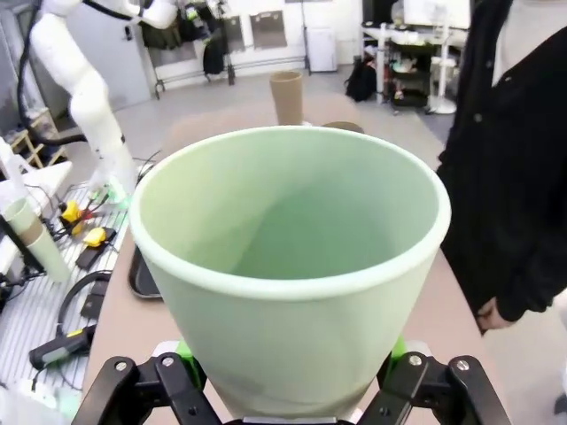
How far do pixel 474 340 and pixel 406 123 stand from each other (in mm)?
2628

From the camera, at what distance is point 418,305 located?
433 mm

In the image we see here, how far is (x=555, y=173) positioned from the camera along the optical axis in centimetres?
37.7

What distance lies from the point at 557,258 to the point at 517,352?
39.84 inches

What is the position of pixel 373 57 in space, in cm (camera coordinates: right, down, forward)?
(93.5, -170.6, 298.2)

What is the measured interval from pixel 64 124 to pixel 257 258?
5.02 meters

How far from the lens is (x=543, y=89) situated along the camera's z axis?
0.34m

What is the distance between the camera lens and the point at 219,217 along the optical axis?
0.386 ft

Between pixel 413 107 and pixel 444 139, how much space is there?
64.9cm

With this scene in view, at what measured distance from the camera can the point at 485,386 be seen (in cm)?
7.4

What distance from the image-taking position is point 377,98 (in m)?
3.03

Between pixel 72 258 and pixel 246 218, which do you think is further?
pixel 72 258

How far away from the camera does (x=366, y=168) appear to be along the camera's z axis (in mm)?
108

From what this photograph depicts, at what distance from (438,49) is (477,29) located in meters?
2.69

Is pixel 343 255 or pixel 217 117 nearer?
pixel 343 255

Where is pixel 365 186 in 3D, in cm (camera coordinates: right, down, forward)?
(2.9, -1.2, 11.1)

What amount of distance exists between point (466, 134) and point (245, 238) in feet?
1.87

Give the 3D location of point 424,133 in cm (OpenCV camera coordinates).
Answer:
(119.9, -74.7, 249.4)

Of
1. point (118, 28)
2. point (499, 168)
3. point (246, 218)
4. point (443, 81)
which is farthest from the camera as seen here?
point (118, 28)

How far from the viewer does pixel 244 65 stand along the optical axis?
393.0 cm

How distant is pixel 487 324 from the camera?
59.5 centimetres

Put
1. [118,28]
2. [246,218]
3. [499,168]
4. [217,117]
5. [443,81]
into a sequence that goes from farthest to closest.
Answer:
[118,28]
[443,81]
[217,117]
[499,168]
[246,218]

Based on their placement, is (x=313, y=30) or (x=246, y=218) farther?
(x=313, y=30)
